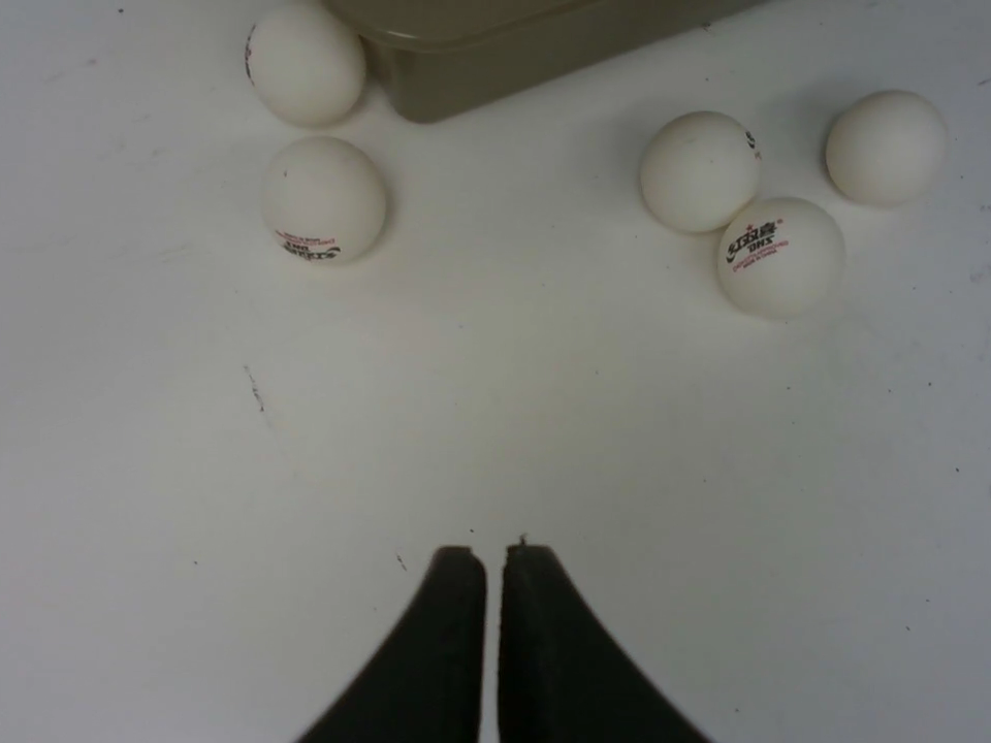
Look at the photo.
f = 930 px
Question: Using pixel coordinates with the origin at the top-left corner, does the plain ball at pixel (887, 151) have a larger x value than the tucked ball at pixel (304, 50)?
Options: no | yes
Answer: yes

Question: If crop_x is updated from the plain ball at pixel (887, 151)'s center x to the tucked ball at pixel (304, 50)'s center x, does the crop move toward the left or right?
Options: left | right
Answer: left

